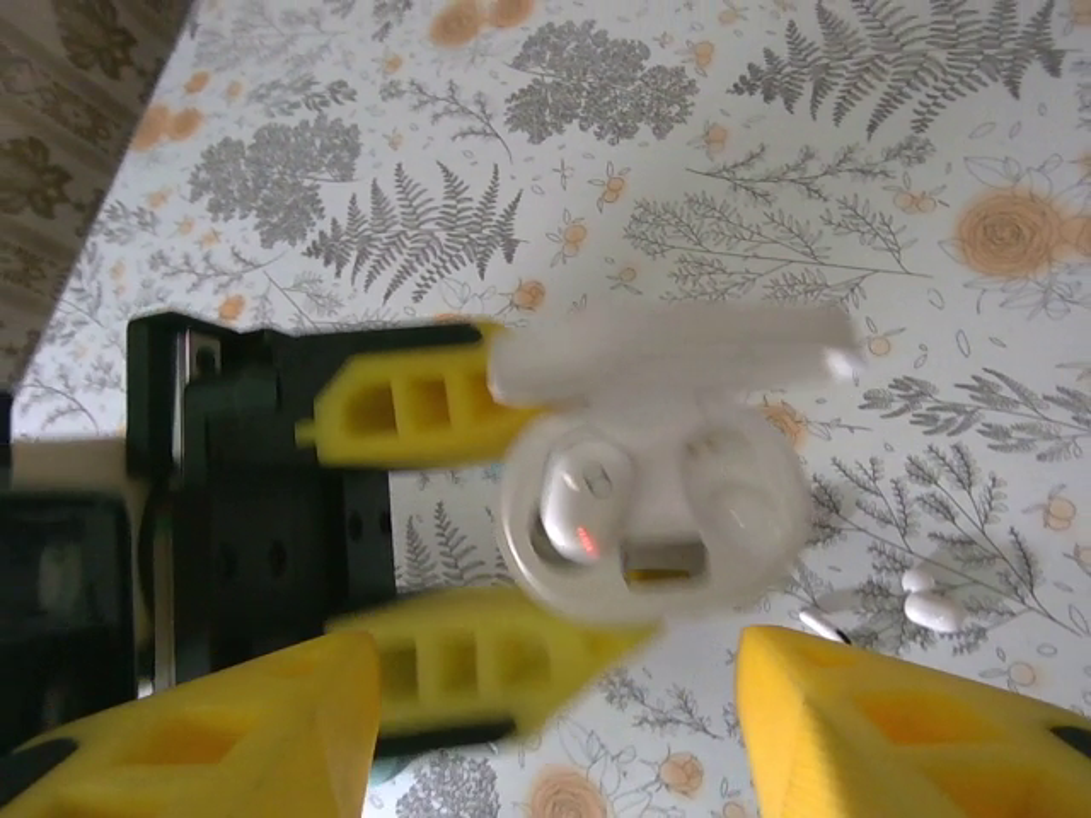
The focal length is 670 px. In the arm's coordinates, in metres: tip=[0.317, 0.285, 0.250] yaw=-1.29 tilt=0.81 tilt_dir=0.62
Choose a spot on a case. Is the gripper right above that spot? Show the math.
Case: pixel (657, 495)
Going straight down, the gripper lands at: (614, 652)
Error right in the picture ≈ 0.011 m
Error up in the picture ≈ 0.027 m
Picture right, in the arm's axes = (cos(yaw), sin(yaw)) = (cos(-1.29), sin(-1.29)) = (0.277, -0.961)
Picture up, in the arm's axes = (-sin(yaw), cos(yaw)) = (0.961, 0.277)
Move = error right * picture right + error up * picture up = 0.011 * (0.277, -0.961) + 0.027 * (0.961, 0.277) = (0.029, -0.003) m
Goal = tip + move = (0.317, 0.285) + (0.029, -0.003) = (0.346, 0.282) m
Length of the move = sqrt(0.029^2 + (-0.003)^2) = 0.029 m
Lined up (within 0.02 m)? 0.029 >= 0.02, so no
